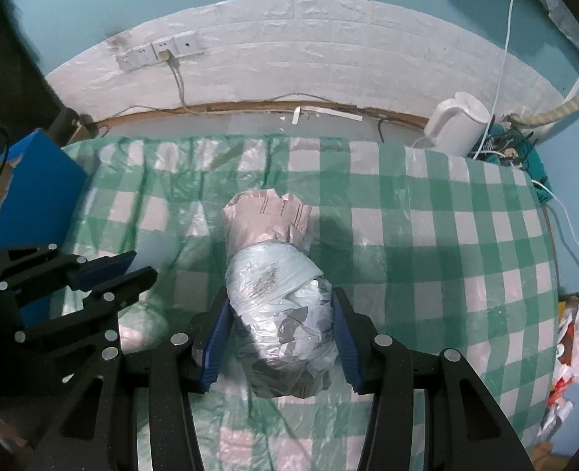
* **farther-by the surface at column 320, row 33 vs the surface at column 140, row 205:** 10.2 inches
* **the surface at column 140, row 205 ↔ the surface at column 219, row 197 distance:** 3.5 inches
* **closer: the surface at column 178, row 153 or the surface at column 479, row 143:** the surface at column 178, row 153
* **closest to lens, the surface at column 219, row 197 or the surface at column 74, row 270:** the surface at column 74, row 270
* **the surface at column 344, row 276 depth estimate:** 8.0 inches
* **3D dist the surface at column 74, row 270 to the surface at column 344, row 276:** 8.1 inches
